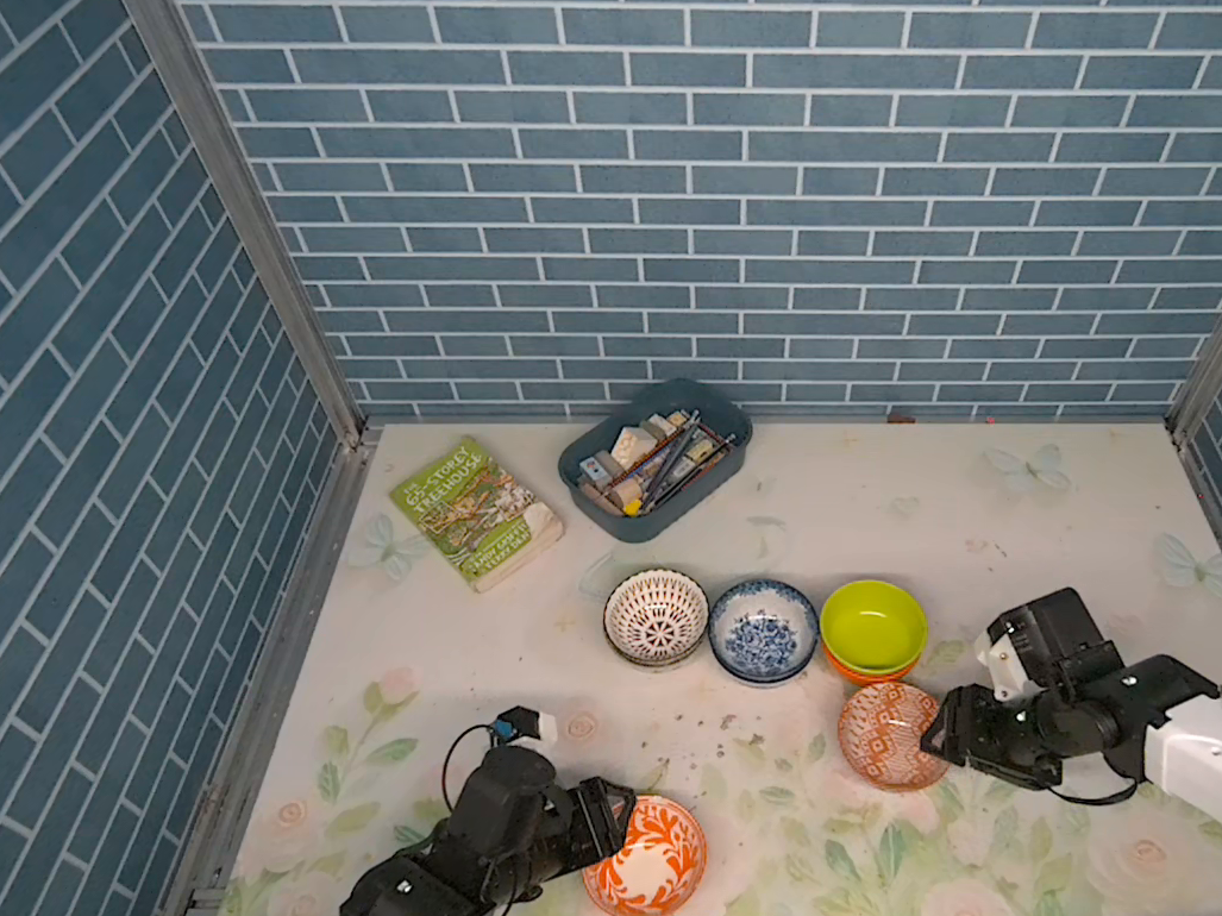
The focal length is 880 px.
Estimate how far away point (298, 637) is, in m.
1.035
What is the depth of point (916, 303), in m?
1.112
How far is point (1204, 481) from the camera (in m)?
1.236
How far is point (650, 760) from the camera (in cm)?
92.3
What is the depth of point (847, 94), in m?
0.915
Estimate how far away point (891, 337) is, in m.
1.159
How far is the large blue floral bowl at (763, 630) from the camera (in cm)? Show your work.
True size ≈ 11.6 cm
Opposite edges: (763, 577), (763, 684)
Size in pixels = 684 − 577 = 107 px
Depth = focal length × true size ÷ size in pixels = 880 × 11.6 ÷ 107 = 95.4 cm
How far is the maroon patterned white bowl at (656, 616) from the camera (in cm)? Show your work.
True size ≈ 11.1 cm
Opposite edges: (656, 566), (656, 666)
Size in pixels = 666 − 566 = 100 px
Depth = focal length × true size ÷ size in pixels = 880 × 11.1 ÷ 100 = 97.7 cm
